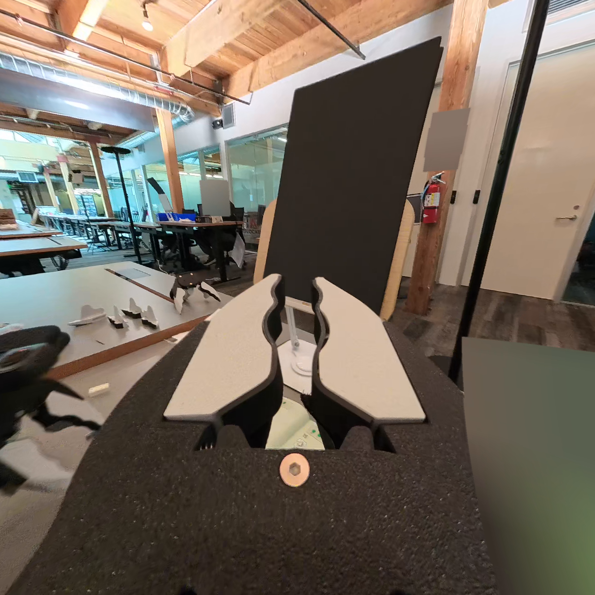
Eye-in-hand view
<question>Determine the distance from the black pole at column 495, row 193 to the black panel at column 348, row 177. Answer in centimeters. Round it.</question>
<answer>109 centimeters</answer>
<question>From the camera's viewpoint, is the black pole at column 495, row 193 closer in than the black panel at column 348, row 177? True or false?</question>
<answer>false</answer>
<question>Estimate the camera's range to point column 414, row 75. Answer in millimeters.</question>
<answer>393 millimeters</answer>
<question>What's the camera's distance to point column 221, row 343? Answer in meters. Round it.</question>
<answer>0.08 meters</answer>
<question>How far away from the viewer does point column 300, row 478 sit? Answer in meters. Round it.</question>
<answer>0.05 meters</answer>
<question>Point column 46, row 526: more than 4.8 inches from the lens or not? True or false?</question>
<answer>true</answer>
